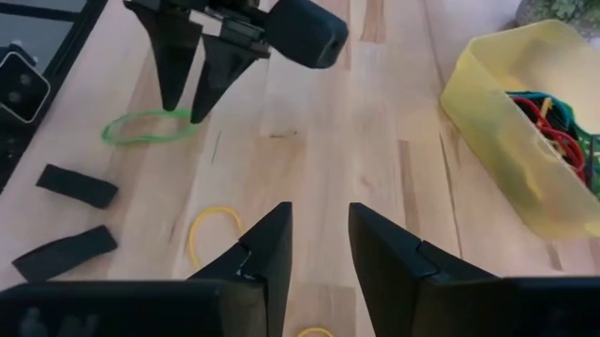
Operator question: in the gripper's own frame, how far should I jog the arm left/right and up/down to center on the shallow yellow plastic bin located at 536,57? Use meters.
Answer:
right by 0.240 meters, up by 0.052 meters
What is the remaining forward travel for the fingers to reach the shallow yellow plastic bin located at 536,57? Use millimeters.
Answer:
roughly 243 millimeters
